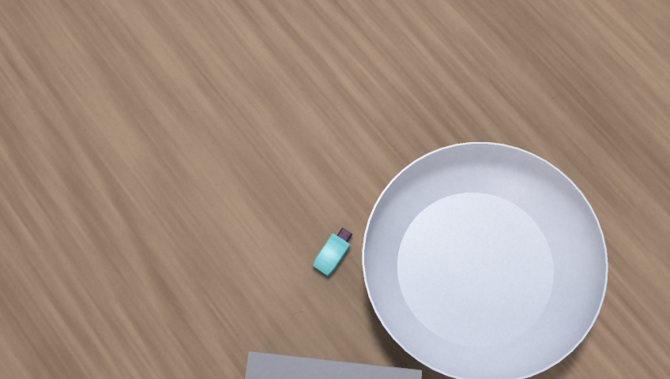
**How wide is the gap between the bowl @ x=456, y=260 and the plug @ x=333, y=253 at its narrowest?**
roughly 2.1 cm

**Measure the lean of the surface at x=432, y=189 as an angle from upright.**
roughly 50°

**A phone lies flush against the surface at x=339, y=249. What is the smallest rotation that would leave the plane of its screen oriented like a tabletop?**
roughly 0°

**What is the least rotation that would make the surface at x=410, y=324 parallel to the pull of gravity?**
roughly 52°

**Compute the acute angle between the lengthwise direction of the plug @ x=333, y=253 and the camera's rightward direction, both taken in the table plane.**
roughly 56°

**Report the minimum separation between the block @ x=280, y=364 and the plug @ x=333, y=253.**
roughly 5.5 cm

